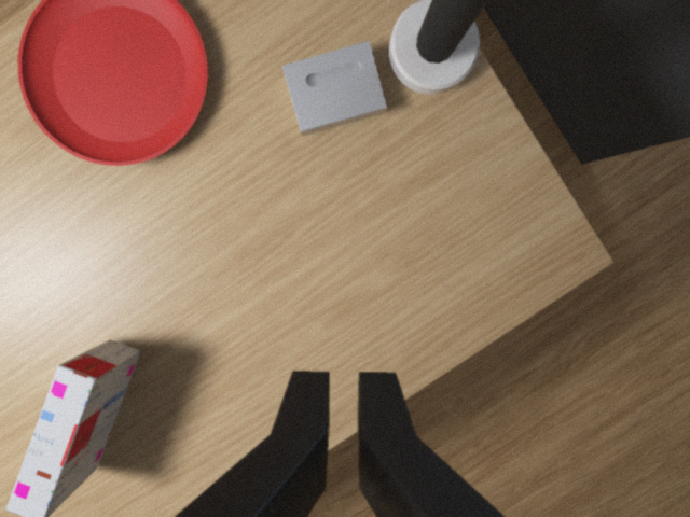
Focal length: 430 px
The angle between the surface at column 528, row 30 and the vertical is 0°.
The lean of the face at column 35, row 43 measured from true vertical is 57°.
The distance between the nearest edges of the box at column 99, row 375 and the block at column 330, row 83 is 292mm.
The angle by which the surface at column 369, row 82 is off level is 0°.
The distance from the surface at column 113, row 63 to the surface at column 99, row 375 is 315mm.
